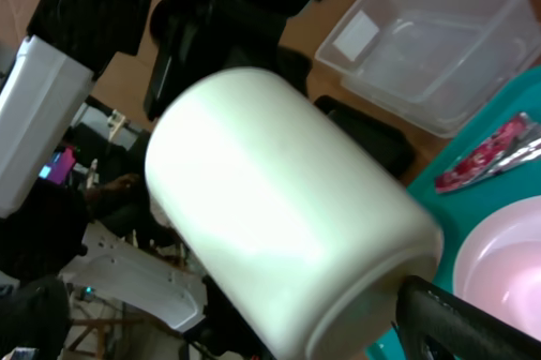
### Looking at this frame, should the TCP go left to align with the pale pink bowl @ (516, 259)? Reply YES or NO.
NO

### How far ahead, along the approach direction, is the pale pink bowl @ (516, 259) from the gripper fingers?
Still 21.5 cm.

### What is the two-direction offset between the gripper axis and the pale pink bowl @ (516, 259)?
Shift 29.5 cm right and 16.6 cm down.

